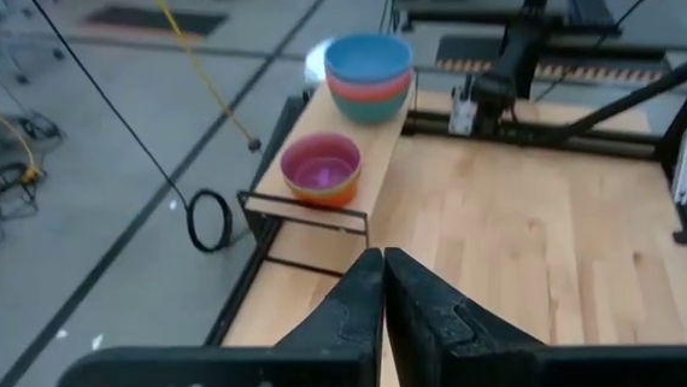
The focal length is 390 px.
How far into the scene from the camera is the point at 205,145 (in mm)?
2258

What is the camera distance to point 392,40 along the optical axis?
697 millimetres

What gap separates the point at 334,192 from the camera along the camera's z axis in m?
0.564

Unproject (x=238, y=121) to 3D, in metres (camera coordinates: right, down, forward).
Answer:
(-0.636, -0.436, 2.380)

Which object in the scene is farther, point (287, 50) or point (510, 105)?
point (287, 50)

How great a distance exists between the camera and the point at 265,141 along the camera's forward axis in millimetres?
2245

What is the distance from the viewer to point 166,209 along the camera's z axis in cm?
195.4

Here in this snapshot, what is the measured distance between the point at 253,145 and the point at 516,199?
1.675 metres

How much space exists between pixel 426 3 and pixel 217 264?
4.286 ft

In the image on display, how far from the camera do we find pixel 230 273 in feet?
5.497

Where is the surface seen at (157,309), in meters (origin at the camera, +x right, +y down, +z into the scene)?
(-0.757, 0.471, 1.591)

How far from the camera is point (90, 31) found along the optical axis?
11.104ft

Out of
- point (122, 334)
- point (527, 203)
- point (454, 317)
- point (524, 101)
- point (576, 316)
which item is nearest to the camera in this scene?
point (454, 317)

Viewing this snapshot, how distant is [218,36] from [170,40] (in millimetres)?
396

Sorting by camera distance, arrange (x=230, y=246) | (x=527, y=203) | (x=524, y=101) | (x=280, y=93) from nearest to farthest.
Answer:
(x=527, y=203), (x=524, y=101), (x=230, y=246), (x=280, y=93)

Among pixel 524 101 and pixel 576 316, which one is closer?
pixel 576 316

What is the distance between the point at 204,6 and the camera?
140.82 inches

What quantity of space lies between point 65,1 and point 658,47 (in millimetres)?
4804

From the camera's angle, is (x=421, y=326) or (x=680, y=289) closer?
(x=421, y=326)

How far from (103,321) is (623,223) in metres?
1.783

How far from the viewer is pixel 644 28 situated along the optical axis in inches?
43.12

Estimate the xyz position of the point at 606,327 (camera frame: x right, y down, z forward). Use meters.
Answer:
(0.406, 0.206, 0.582)

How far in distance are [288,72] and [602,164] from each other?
7.427 feet
